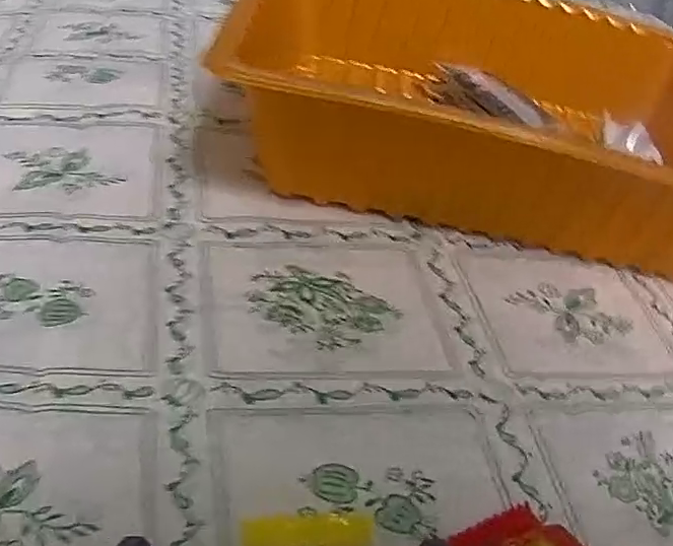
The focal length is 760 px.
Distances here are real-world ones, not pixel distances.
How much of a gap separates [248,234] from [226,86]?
0.13 m

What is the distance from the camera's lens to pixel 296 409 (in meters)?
0.23

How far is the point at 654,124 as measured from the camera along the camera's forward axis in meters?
0.44

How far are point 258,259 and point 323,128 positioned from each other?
0.181 feet

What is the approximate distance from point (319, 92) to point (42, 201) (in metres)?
0.12

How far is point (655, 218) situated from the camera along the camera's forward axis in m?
0.30

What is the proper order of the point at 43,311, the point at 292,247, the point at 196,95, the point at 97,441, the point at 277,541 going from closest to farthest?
the point at 277,541 < the point at 97,441 < the point at 43,311 < the point at 292,247 < the point at 196,95

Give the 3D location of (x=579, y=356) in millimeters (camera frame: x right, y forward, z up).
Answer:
(91, 273, -29)

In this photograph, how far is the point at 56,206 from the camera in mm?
290

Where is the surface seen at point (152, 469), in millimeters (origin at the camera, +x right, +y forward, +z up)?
(-50, 199, -53)

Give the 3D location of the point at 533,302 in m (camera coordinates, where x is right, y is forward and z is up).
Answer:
(0.078, 0.294, -0.011)

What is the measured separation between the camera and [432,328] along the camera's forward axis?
269mm

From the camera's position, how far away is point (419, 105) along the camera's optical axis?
0.873 ft

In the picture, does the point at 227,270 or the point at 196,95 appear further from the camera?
the point at 196,95

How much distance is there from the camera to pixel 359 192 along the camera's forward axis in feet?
1.02

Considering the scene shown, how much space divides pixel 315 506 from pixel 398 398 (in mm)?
52

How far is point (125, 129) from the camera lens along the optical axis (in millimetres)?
344

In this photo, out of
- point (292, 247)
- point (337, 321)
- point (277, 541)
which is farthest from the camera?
point (292, 247)

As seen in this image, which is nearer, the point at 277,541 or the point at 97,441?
the point at 277,541

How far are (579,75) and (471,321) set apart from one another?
0.24m

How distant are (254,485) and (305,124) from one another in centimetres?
14.2

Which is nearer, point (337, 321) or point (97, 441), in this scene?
point (97, 441)

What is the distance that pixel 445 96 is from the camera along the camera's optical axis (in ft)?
1.36
